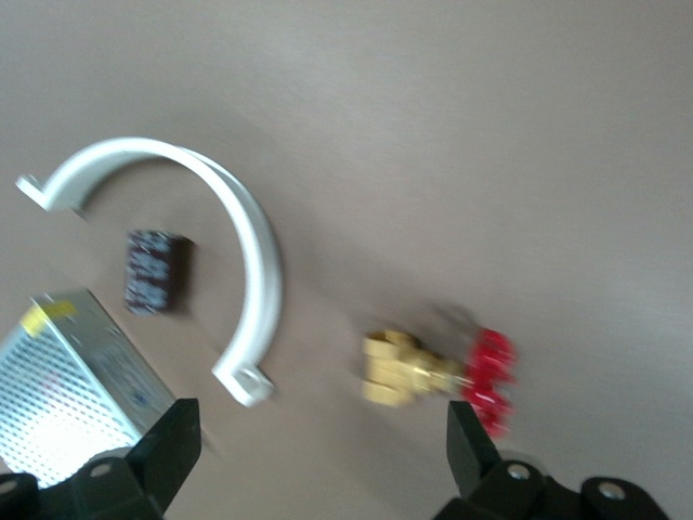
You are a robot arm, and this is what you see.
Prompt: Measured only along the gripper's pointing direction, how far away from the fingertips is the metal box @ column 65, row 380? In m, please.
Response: Around 0.084 m.

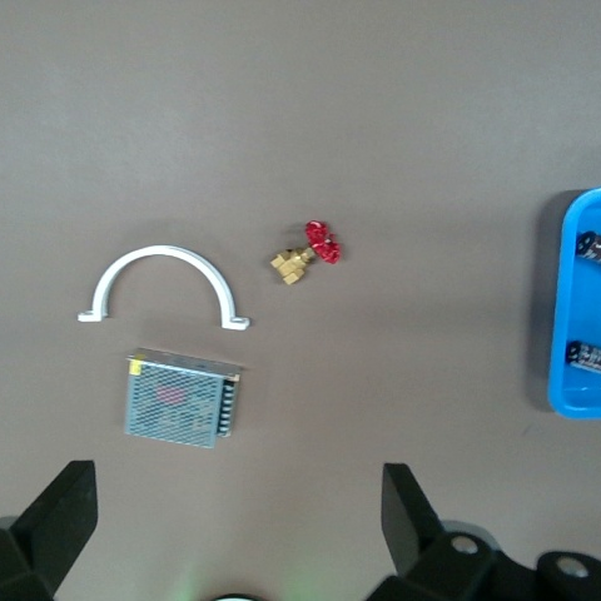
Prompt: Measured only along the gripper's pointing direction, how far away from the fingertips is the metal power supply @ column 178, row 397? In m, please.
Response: Around 0.411 m.

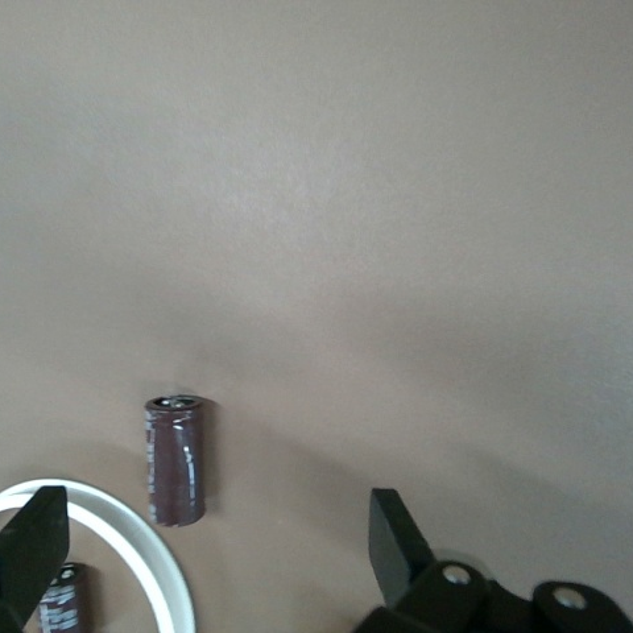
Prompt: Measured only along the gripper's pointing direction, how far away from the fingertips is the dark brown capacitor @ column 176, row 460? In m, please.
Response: Around 0.090 m.

